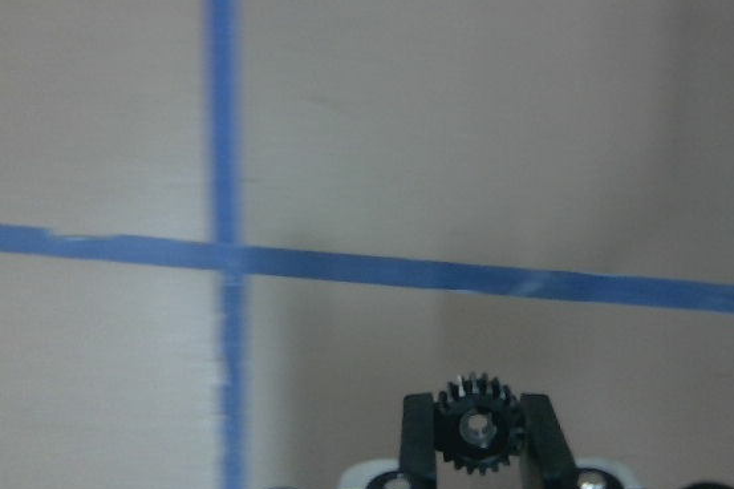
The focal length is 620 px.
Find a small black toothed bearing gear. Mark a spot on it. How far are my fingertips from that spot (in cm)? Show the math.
Where the fingertips would meet: at (476, 432), depth: about 16.0 cm
Small black toothed bearing gear: at (479, 421), depth: about 14.3 cm
Ahead = object depth - fingertip depth = 14.3 - 16.0 = -1.7 cm
Right of the fingertips: about -0.1 cm
Down from the fingertips: about -0.9 cm
Straight-line distance = sqrt(ahead^2 + right^2 + down^2) = sqrt((-1.7)^2 + (-0.1)^2 + (-0.9)^2) = 1.9 cm
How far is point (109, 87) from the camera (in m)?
0.210
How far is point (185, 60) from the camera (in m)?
0.207
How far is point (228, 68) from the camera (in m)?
0.207
